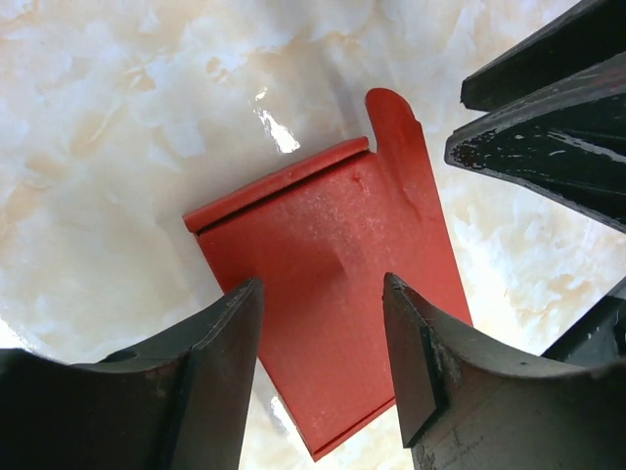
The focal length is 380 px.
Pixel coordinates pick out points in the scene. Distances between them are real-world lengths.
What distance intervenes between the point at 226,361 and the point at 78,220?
9.1cm

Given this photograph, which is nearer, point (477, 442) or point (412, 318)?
point (477, 442)

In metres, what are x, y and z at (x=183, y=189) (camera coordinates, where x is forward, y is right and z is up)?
(0.157, -0.055, 0.019)

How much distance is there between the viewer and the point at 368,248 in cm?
17.0

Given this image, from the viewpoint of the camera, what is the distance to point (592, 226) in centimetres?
27.7

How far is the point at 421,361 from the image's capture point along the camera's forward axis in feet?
0.28

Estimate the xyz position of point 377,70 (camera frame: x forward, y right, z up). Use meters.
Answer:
(0.182, 0.028, 0.079)

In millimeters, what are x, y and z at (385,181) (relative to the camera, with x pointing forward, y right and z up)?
(166, 30, 23)

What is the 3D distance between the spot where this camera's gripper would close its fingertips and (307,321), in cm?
2.5

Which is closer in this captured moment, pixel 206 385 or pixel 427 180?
pixel 206 385

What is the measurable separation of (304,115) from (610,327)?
0.31 meters

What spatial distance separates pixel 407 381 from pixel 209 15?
14.9 cm

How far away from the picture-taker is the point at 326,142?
7.03 inches

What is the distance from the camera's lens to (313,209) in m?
0.16

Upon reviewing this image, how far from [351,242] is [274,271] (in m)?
0.04

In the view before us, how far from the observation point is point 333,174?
0.16 metres

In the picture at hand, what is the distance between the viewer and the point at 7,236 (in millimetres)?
135

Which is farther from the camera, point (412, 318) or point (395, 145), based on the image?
point (395, 145)

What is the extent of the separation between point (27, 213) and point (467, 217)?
212 mm

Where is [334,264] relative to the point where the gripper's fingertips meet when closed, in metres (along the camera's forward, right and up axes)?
(0.016, 0.006, 0.007)

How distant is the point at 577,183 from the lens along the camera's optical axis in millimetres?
125

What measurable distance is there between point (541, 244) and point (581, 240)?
0.04 m

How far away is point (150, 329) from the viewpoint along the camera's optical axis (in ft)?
0.53

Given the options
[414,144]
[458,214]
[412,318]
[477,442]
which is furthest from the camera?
[458,214]

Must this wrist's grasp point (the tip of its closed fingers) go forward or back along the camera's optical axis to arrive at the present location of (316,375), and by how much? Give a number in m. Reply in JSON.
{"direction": "forward", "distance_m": 0.024}

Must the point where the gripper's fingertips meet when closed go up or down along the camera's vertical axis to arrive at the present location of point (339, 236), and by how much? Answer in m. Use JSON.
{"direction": "up", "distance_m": 0.019}

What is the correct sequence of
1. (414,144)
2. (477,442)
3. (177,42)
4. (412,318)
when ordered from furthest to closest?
(414,144) → (177,42) → (412,318) → (477,442)
